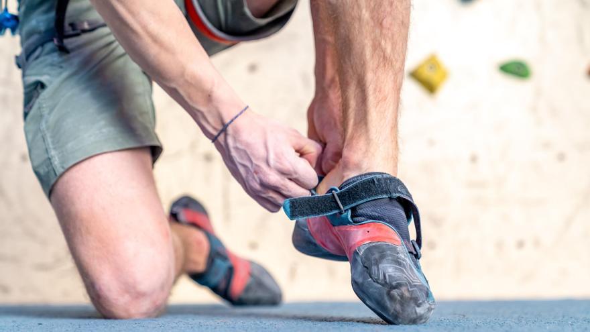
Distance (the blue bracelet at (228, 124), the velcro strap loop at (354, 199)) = 0.19 metres.
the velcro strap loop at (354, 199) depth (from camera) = 1.15 metres.
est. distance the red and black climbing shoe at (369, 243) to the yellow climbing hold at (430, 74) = 1.11 metres.
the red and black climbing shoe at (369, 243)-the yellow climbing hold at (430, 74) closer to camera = The red and black climbing shoe.
